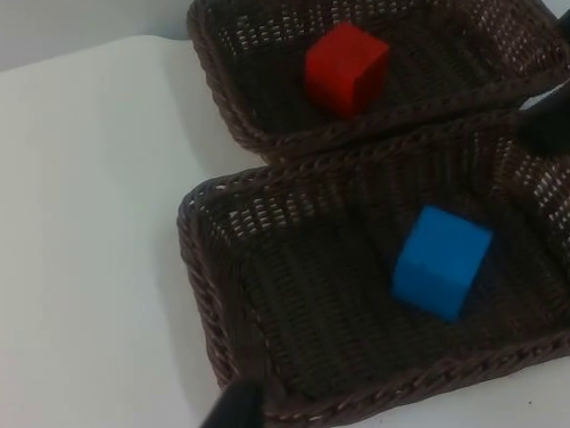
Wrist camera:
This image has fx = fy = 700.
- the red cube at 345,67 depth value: 555 mm
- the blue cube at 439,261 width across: 48 mm
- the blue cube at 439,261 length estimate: 68 mm
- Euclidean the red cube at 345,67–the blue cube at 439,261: 185 mm
